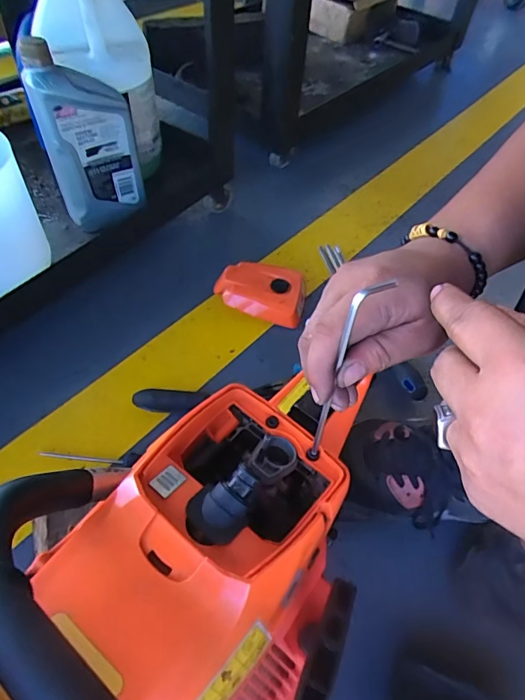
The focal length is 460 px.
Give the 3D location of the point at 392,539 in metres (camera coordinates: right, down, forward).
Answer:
(0.135, 0.196, 0.473)

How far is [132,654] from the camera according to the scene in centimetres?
22.5

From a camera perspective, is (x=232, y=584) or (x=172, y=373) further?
(x=172, y=373)

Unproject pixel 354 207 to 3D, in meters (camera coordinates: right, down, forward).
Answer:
(0.169, -0.261, 0.839)

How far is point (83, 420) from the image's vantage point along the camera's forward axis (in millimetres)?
542

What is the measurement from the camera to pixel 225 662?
0.24m

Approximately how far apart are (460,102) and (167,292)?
4.948ft

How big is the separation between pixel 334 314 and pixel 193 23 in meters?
0.97

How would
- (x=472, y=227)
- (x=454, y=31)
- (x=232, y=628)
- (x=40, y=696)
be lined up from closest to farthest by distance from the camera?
1. (x=40, y=696)
2. (x=232, y=628)
3. (x=472, y=227)
4. (x=454, y=31)

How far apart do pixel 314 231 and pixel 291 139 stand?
20.0 cm

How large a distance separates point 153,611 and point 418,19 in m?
1.43

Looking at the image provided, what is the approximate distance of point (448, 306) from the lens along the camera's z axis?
0.724ft

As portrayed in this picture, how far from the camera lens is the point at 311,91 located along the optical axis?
985 millimetres

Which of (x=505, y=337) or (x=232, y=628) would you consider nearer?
(x=505, y=337)

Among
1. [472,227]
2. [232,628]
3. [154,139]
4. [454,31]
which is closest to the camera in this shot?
[232,628]

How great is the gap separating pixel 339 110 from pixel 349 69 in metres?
0.26

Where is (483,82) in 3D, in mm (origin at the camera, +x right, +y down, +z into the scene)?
(807, -977, 1670)

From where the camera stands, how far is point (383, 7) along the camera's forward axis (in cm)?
115.3

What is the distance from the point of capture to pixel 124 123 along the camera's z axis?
1.890 ft

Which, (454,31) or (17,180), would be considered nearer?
(17,180)

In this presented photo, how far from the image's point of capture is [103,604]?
0.769 ft

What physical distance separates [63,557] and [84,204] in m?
0.49

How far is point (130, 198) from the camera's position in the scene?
64.5cm
